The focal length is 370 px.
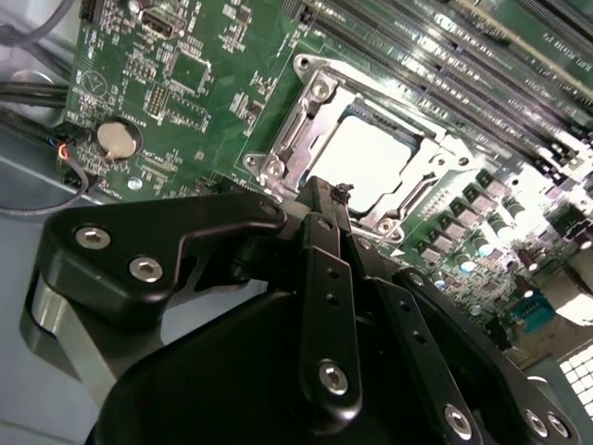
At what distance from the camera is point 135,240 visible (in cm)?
7.5

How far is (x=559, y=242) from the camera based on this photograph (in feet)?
0.691

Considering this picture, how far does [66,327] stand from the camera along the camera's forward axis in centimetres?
7.0

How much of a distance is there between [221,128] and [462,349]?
146 millimetres

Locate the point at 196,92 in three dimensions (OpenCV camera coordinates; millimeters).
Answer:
(-48, -62, 177)

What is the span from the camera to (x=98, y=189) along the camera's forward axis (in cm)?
21.2

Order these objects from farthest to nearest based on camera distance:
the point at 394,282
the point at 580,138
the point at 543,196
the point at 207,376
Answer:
the point at 543,196 → the point at 580,138 → the point at 394,282 → the point at 207,376

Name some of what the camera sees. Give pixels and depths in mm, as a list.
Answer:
- cpu cover (306, 110): 174 mm

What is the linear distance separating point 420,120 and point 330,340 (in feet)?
0.450

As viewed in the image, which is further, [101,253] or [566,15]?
[566,15]

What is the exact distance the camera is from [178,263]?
75 mm

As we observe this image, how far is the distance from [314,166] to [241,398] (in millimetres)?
139

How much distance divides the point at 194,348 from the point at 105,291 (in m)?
0.019

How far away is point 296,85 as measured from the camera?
0.172 metres

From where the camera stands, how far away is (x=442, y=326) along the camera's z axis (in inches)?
4.08

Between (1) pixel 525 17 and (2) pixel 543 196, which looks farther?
(2) pixel 543 196

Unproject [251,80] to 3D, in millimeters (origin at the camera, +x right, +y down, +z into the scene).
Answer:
(-20, -66, 172)

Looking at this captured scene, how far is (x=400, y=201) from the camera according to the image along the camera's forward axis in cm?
19.6
